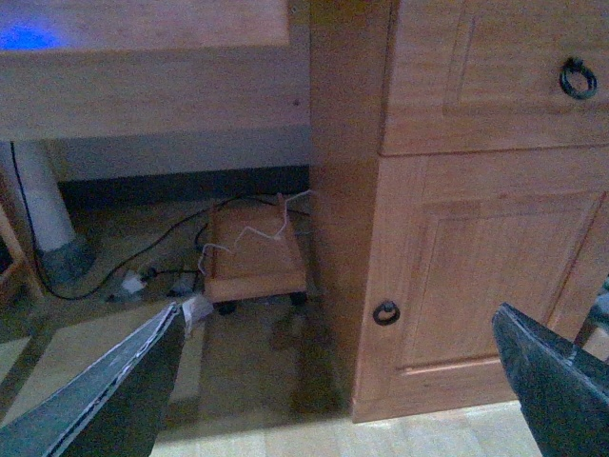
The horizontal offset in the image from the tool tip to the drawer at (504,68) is 20 centimetres to the right.
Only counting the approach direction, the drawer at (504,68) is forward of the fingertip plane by 36 centimetres.
